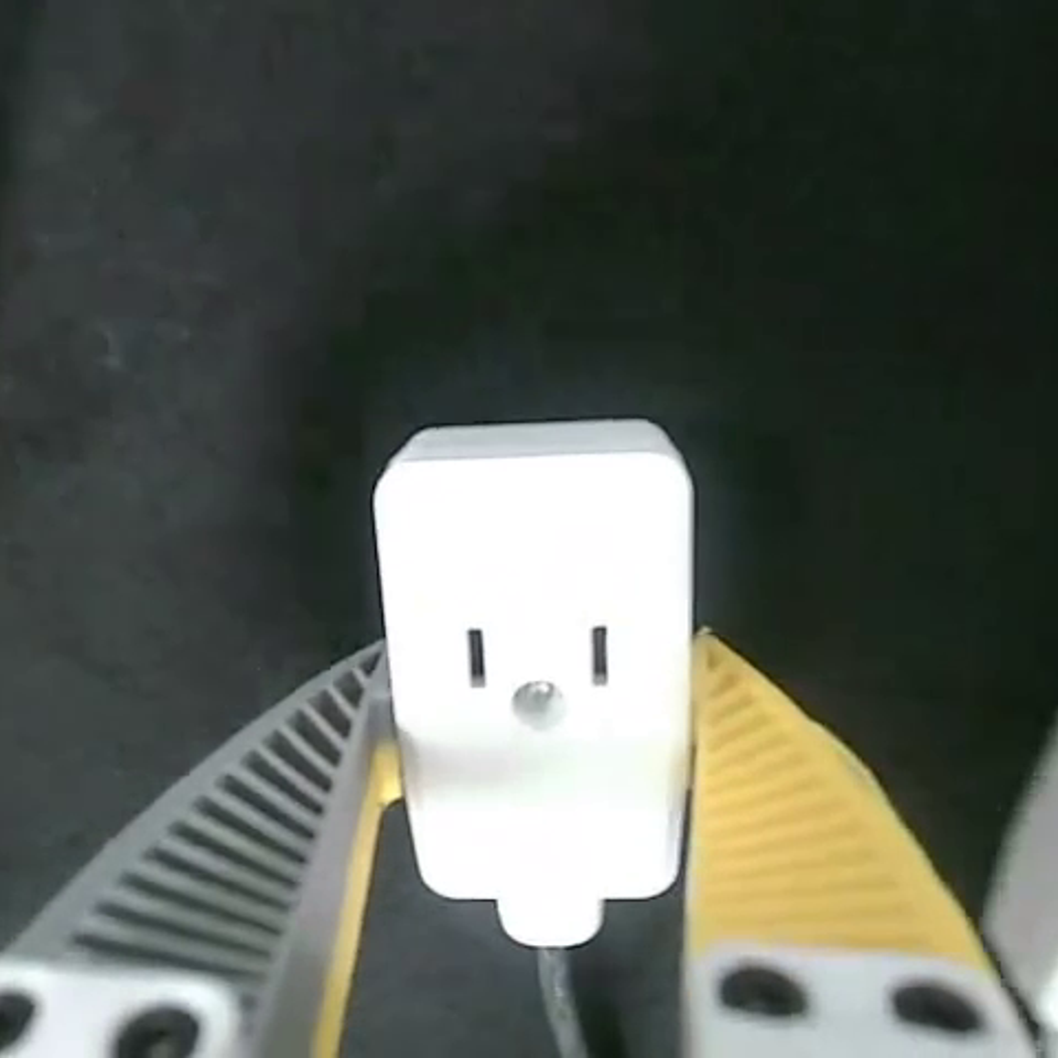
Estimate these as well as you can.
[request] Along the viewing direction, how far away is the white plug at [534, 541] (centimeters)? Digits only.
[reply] 10.8
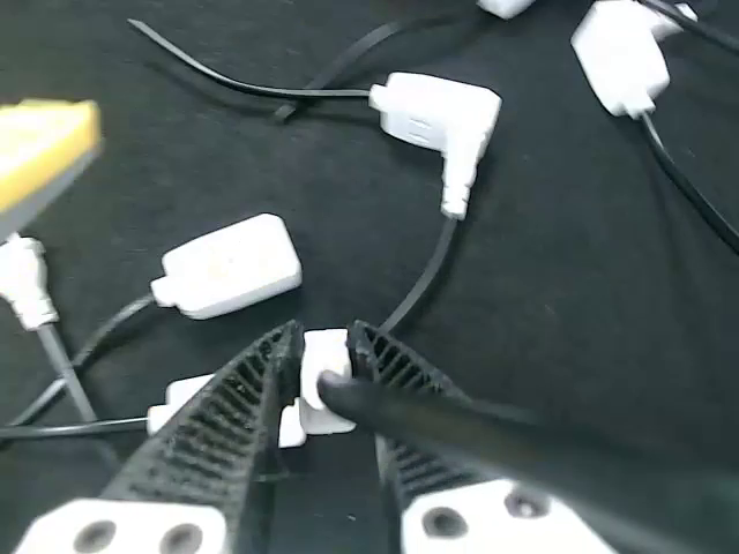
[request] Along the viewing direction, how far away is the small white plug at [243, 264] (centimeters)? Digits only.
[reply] 21.5
